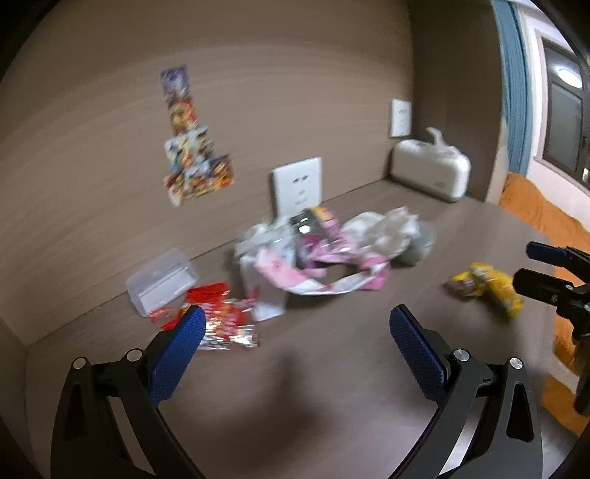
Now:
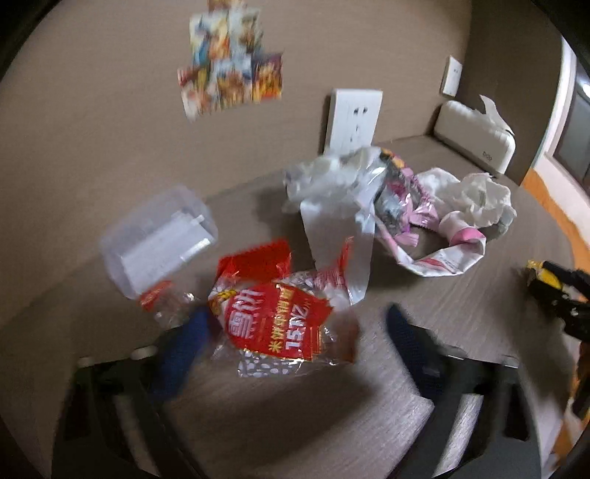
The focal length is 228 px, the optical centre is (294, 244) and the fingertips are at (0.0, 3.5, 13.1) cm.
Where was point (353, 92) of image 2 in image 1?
[290, 166]
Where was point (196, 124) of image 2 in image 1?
[181, 209]
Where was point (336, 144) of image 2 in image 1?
[285, 209]
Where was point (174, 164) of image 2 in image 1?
[170, 235]
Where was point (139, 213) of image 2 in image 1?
[150, 265]
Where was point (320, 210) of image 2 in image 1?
[253, 261]
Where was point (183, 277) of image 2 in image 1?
[176, 304]
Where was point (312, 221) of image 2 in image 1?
[247, 268]
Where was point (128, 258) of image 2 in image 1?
[142, 292]
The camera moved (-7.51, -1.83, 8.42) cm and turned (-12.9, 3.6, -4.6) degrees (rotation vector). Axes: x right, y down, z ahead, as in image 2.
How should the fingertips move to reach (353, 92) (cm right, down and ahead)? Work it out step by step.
Same point in image 1: (290, 166)
Lens distortion: too large to triangulate
Depth by eye: about 19.7 cm
Right of the camera: about 6.2 cm
Down from the camera: about -16.2 cm
From the fingertips = (right, down, depth) - fingertips = (6.2, -16.2, 19.7) - (0.0, 3.5, 13.1) = (6.2, -19.7, 6.6) cm
Between the fingers? no
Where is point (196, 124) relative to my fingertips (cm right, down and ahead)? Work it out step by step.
Same point in image 1: (181, 209)
Lens distortion: too large to triangulate
Depth by eye: about 14.3 cm
Right of the camera: about -7.4 cm
Down from the camera: about -9.1 cm
From the fingertips = (right, down, depth) - fingertips = (-7.4, -9.1, 14.3) - (0.0, 3.5, 13.1) = (-7.4, -12.6, 1.2) cm
Between the fingers? no
